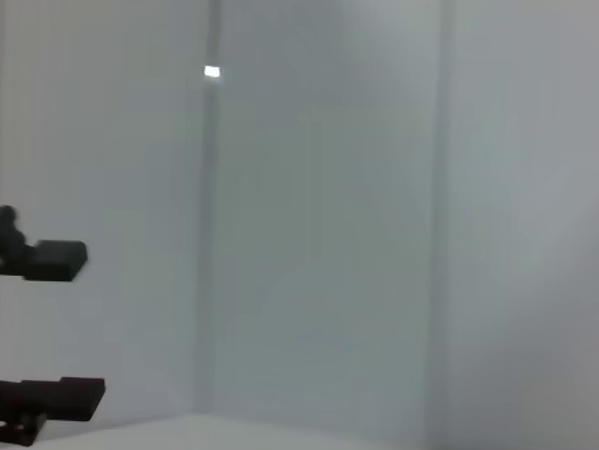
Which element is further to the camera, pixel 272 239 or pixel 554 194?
pixel 272 239

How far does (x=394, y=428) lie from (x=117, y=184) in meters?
0.505

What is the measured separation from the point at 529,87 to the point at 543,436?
42.9 centimetres

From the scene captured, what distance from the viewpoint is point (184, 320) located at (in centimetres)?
125.8

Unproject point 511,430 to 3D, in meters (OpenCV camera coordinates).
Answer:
(0.260, 0.252, 1.036)

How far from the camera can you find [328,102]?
1193 mm

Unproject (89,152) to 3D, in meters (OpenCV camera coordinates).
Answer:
(-0.285, -0.098, 1.122)

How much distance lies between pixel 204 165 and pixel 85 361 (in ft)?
1.172

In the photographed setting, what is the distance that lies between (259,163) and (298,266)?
0.169 metres

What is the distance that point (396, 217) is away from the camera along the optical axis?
1129 millimetres

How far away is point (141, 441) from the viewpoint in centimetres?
107.0

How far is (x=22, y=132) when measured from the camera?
3.425ft

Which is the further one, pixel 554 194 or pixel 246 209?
pixel 246 209

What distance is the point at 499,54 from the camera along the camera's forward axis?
108.0 centimetres

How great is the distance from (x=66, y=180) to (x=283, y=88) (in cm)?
34.7

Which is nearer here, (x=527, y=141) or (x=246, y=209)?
(x=527, y=141)

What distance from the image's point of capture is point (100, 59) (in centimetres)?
113.5

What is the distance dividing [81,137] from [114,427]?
0.404m

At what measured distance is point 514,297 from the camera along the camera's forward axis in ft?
3.431

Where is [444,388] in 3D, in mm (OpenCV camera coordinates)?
(187, 211, 1081)

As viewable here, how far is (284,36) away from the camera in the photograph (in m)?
1.236
